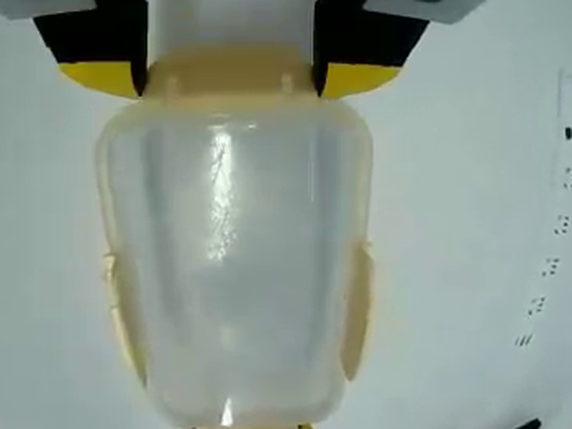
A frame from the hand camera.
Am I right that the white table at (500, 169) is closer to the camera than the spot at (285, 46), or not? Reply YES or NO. NO
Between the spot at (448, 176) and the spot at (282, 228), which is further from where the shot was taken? spot at (448, 176)
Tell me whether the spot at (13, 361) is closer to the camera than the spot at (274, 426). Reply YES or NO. NO
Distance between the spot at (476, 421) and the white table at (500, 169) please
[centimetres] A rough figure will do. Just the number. 31
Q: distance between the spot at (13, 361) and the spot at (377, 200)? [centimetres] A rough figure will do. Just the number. 33
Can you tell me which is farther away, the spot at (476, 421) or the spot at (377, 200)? spot at (476, 421)
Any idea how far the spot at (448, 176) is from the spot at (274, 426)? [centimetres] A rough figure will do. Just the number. 19
